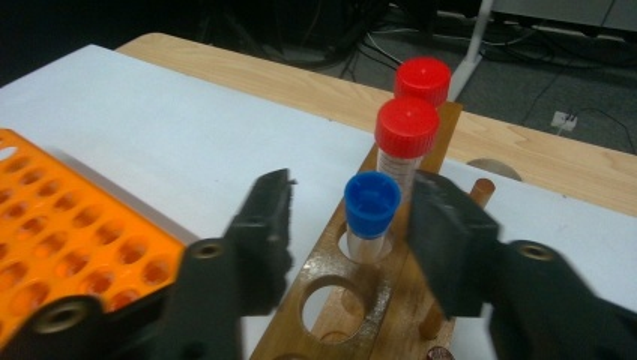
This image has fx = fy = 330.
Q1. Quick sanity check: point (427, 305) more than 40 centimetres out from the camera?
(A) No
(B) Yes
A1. (A) No

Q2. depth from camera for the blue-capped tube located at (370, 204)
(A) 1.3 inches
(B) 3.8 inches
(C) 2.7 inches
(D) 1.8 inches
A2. (B) 3.8 inches

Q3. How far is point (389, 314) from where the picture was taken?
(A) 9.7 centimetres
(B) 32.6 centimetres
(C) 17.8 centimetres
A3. (C) 17.8 centimetres

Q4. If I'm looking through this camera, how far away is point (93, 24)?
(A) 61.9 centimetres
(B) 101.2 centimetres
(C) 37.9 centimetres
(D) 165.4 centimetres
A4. (B) 101.2 centimetres

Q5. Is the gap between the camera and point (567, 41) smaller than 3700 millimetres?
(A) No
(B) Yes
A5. (B) Yes

